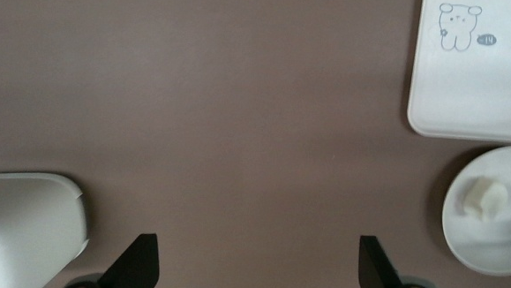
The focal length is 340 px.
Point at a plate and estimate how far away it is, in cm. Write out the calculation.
Position in the image: (506, 212)
Edges: (500, 148), (500, 276)
Size in pixels = 276 − 148 = 128 px
Real size ≈ 20.2 cm
Distance from the camera = focal length × real size / size in pixels = 340 × 20.2 / 128 = 53.7 cm
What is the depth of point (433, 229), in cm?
53.2
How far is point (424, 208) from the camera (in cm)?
52.5
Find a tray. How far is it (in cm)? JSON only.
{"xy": [489, 61], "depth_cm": 48.4}
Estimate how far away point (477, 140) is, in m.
0.508
